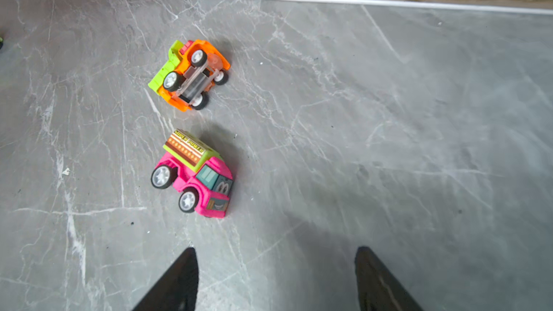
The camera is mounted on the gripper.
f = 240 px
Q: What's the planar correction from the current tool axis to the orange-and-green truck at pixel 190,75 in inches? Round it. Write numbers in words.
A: Two inches to the left, two inches up
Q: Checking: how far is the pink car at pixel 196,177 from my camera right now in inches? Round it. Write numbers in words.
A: Five inches
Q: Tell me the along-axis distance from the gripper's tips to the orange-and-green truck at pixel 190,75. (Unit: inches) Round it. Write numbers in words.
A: Four inches
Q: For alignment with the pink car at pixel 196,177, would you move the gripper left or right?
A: Left
